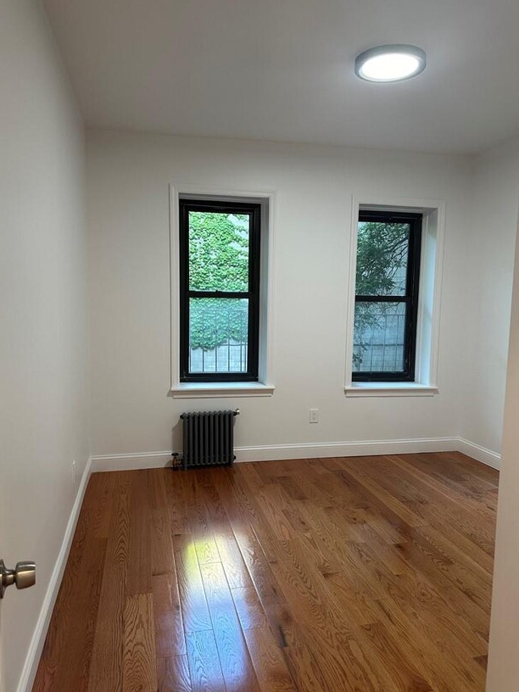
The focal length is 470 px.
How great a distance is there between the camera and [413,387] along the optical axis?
424cm

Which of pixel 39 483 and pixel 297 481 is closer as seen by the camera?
pixel 39 483

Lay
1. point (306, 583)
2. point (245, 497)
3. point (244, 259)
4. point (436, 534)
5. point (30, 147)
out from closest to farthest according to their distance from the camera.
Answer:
point (30, 147), point (306, 583), point (436, 534), point (245, 497), point (244, 259)

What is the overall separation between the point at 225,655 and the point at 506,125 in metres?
3.69

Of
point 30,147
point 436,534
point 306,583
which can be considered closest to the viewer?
point 30,147

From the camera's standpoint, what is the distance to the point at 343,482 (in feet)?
11.7

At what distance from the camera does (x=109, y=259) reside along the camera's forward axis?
11.8 ft

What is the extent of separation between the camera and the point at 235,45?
7.57 ft

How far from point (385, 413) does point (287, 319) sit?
126cm

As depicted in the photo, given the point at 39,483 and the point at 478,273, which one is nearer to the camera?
the point at 39,483

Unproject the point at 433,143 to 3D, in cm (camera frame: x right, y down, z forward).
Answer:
(140, -162, 375)

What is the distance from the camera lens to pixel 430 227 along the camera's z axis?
13.8 feet

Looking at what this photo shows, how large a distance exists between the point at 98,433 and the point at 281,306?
179cm

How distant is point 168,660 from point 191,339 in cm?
256

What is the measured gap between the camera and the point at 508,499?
1028mm

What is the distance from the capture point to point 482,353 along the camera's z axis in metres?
4.06

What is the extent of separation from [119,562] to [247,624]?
2.67 ft

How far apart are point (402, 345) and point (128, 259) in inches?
102

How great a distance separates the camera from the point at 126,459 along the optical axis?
12.3ft

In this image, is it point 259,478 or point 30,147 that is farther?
point 259,478

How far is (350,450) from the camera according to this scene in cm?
418

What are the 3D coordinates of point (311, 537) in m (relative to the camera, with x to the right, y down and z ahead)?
(0.31, 1.12, 2.74)

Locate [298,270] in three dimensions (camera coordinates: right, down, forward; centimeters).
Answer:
(32, -64, 391)
